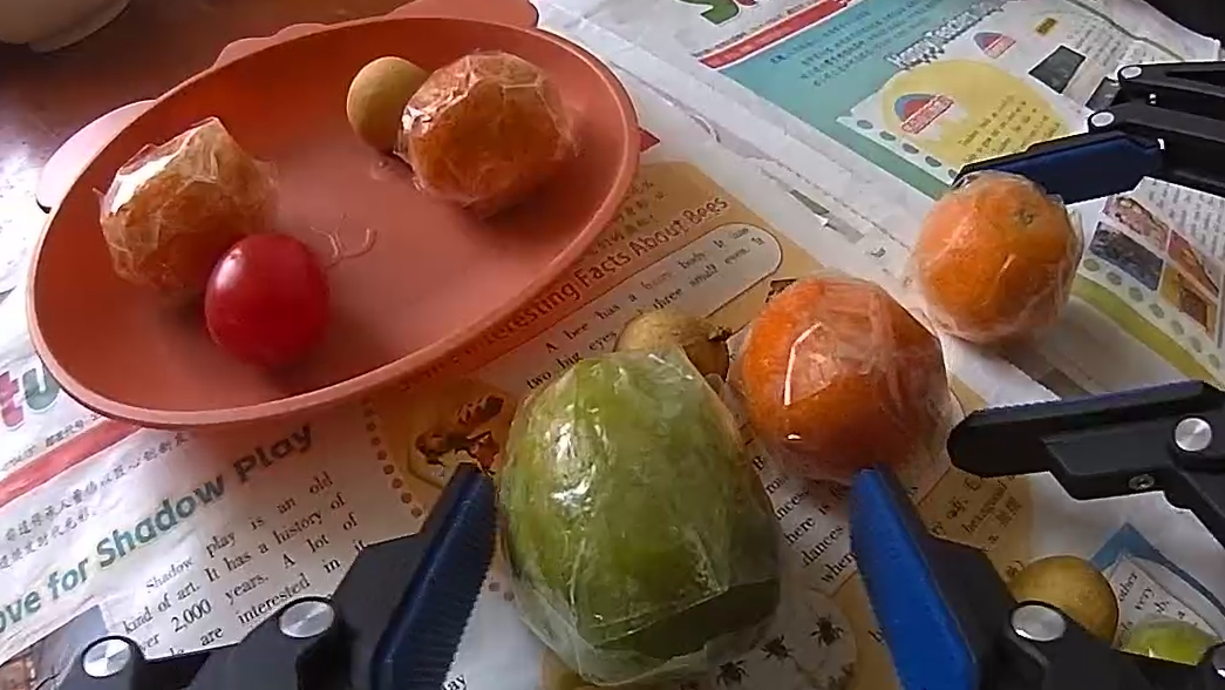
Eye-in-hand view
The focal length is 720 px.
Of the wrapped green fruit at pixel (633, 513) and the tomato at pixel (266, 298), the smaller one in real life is the tomato.
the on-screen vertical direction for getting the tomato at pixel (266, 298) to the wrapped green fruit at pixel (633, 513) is down
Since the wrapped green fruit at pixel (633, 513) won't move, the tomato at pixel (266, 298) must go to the right in the image to meet it.
